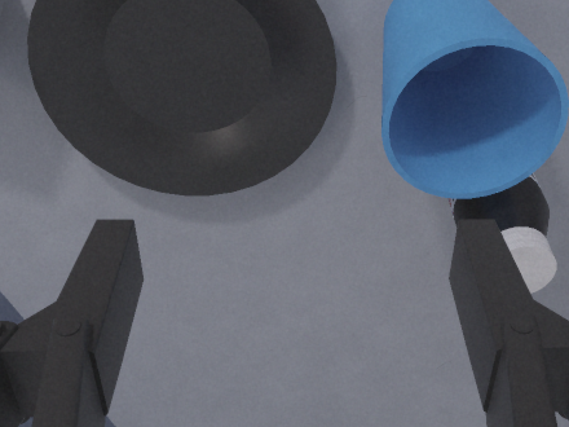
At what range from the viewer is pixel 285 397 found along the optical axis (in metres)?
0.55

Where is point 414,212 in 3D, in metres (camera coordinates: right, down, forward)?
(0.079, 0.000, 0.436)

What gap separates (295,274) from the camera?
46.8 centimetres

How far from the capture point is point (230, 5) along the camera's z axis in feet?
1.15

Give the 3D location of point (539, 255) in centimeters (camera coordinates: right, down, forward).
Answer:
(11.0, 1.8, 30.6)

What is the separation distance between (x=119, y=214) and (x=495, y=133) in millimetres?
227

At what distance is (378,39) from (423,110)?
0.156ft

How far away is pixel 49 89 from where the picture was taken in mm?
365

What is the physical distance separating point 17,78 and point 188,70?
8.9cm

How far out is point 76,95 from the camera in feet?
1.22

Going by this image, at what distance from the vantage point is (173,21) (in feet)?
1.17

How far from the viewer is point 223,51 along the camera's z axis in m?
0.36

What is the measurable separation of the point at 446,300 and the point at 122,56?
0.865ft

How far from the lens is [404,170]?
30.1 cm
